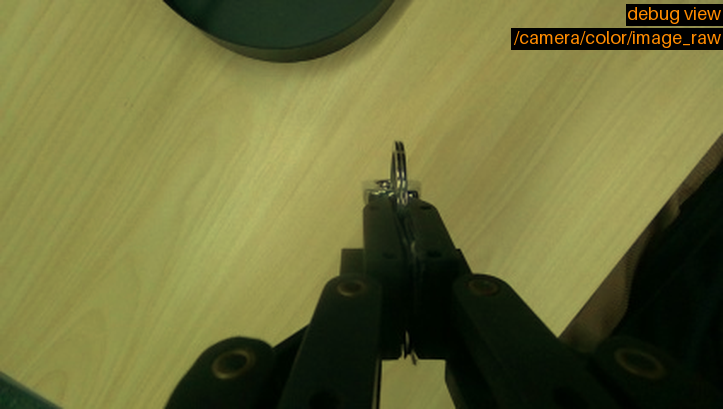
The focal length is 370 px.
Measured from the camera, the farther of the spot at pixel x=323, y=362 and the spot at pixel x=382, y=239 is the spot at pixel x=382, y=239.
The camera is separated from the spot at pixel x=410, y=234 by 8.9 cm.
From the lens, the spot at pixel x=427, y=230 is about 8.8 cm away.
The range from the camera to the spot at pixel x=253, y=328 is 23.5 cm.
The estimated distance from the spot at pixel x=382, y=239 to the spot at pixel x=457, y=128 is 15.3 cm.
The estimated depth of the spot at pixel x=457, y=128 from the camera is 22.0 cm.
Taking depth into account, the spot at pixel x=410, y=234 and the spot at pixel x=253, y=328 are 18.1 cm apart.
